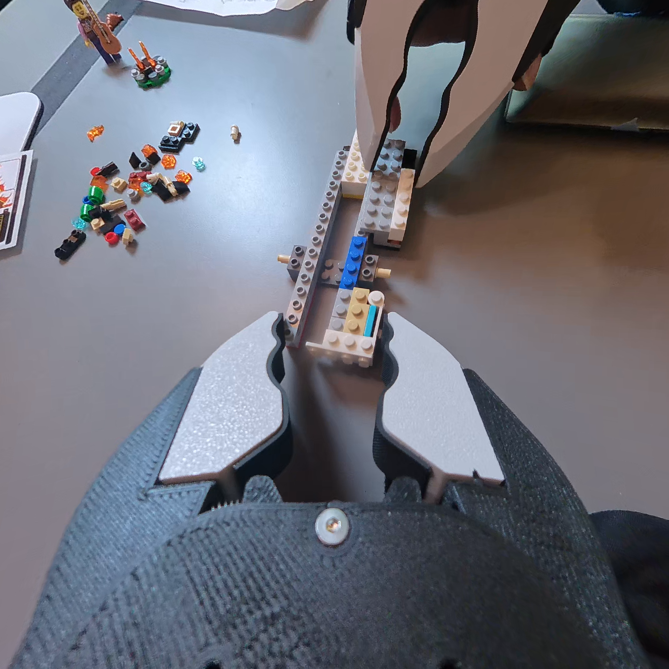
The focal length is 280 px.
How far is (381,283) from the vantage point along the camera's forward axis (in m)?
0.160

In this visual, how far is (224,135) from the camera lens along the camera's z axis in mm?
216

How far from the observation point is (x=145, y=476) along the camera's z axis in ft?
0.199

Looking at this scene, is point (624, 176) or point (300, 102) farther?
point (300, 102)

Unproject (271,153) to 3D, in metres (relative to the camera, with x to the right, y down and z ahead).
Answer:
(-0.046, -0.131, 0.204)

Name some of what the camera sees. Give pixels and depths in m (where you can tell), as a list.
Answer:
- gray bench (235, 325)
- small campfire (150, 68): 0.244 m
- printed sheet (10, 202): 0.211 m

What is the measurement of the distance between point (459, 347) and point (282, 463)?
0.106 m

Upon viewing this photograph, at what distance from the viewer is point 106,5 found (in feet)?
1.005

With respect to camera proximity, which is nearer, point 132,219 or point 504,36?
point 504,36

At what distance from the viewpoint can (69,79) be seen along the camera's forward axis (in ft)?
0.873

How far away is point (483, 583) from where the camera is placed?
0.043 meters

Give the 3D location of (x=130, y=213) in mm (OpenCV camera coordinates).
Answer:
(-140, -83, 193)

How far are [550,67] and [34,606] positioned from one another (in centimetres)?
40.4

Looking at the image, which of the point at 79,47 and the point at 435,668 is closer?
the point at 435,668

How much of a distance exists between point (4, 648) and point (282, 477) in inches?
5.40

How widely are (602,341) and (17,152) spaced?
0.428 meters

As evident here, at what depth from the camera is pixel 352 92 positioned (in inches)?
8.48

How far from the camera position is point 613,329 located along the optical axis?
0.137 metres
